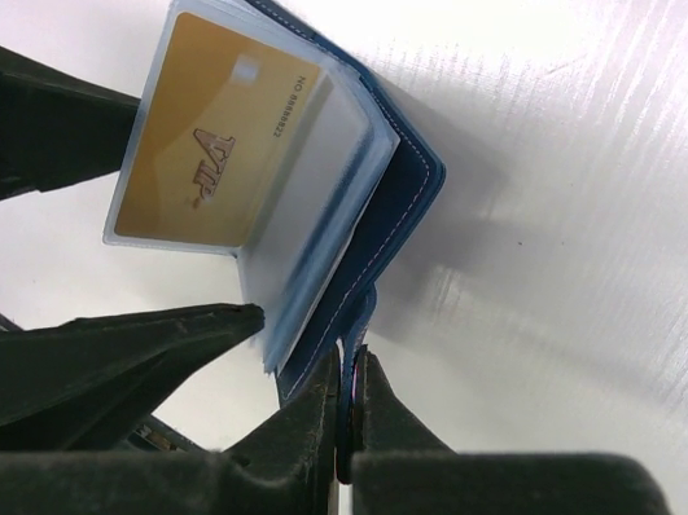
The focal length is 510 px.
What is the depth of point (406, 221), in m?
0.142
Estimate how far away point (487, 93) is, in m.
0.168
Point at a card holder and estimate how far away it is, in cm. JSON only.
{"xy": [408, 188], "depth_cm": 14.4}
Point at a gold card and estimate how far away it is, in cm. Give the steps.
Location: (229, 100)
Edge pixels: (145, 121), (282, 162)
Apparent size = sqrt((282 - 145)^2 + (162 - 121)^2) = 143 px
True size: about 4.8 cm
Depth = focal length * true size / apparent size = 510 * 4.8 / 143 = 17.1 cm
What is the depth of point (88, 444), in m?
0.148
